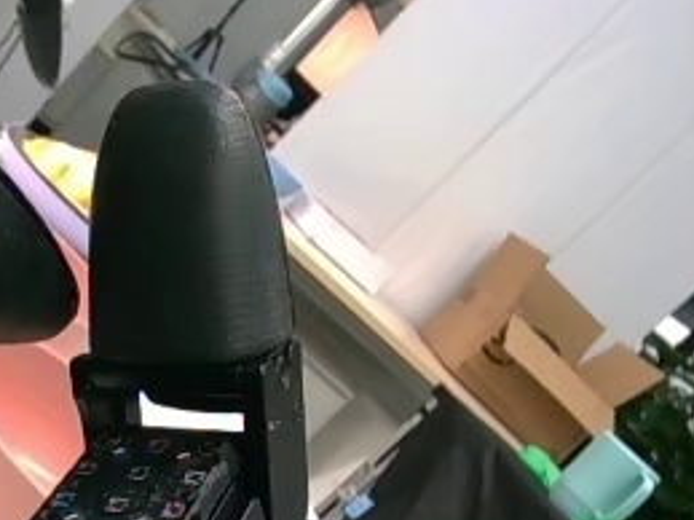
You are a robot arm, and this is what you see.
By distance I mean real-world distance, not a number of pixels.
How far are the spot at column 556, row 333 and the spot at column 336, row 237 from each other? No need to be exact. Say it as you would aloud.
Fifty-five centimetres.

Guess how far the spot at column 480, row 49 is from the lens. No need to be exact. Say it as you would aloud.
Two hundred nineteen centimetres.

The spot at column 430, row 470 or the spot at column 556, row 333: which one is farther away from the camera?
The spot at column 556, row 333.

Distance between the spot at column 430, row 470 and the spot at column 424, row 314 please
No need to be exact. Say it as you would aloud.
One hundred sixteen centimetres.

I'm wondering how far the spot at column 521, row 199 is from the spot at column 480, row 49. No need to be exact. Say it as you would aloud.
Thirty-two centimetres.

